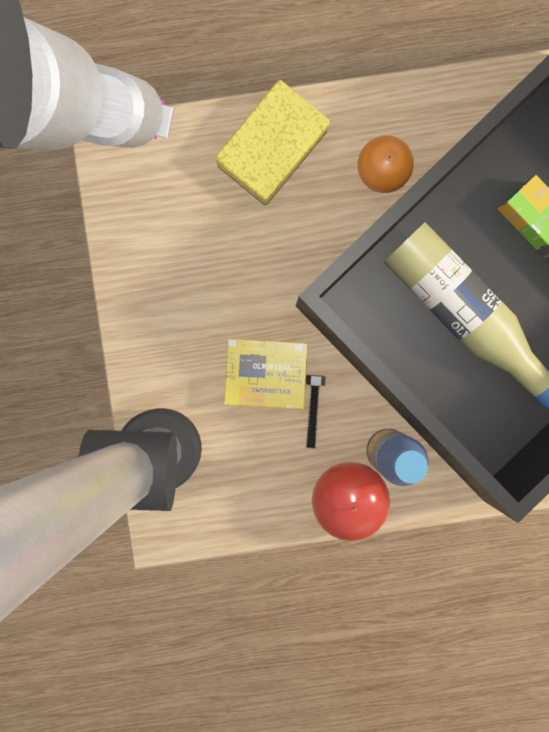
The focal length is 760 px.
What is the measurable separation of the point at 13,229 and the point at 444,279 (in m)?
1.042

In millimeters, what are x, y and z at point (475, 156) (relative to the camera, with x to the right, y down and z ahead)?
(222, -231, 840)

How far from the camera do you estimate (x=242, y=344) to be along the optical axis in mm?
814

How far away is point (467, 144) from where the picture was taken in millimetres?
723

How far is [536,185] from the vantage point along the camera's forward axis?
2.637 feet

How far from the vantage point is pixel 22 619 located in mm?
1526

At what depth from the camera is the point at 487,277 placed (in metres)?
0.840

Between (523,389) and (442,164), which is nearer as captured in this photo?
(442,164)

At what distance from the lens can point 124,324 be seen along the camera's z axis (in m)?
0.843

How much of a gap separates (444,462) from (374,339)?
15.6cm

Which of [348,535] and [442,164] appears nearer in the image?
[442,164]

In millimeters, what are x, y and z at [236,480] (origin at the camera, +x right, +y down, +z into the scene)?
(-42, 127, 842)

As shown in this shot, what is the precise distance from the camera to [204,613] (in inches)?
60.06

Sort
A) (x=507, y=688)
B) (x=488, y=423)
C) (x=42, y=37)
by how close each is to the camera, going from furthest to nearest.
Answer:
(x=507, y=688) > (x=488, y=423) > (x=42, y=37)

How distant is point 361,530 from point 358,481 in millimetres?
50

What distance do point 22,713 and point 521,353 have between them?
50.19 inches

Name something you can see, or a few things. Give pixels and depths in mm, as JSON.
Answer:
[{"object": "bottle", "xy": [467, 308], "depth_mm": 780}, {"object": "bolt", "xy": [313, 407], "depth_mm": 828}]

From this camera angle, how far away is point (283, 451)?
33.16 inches
